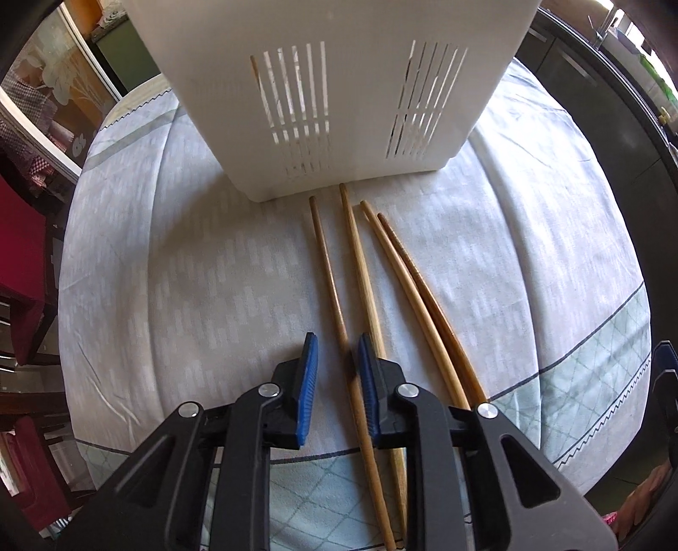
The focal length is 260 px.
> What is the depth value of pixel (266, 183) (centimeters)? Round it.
13
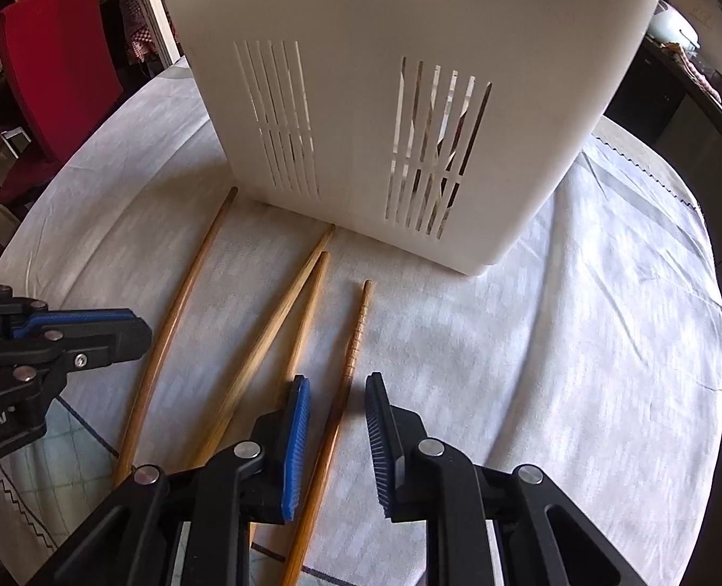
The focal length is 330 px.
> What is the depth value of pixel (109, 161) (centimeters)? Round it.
19
